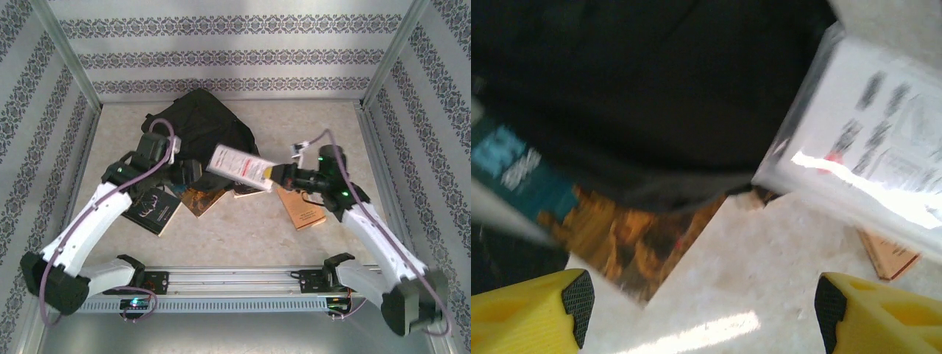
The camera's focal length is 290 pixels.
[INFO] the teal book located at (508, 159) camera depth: 25.0 cm
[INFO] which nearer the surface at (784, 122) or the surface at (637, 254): the surface at (784, 122)
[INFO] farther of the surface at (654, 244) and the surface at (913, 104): the surface at (654, 244)
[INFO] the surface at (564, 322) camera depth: 7.7 cm
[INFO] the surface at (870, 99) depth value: 14.3 cm
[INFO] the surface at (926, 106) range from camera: 14.3 cm
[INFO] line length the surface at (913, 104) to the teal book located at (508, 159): 29.5 cm
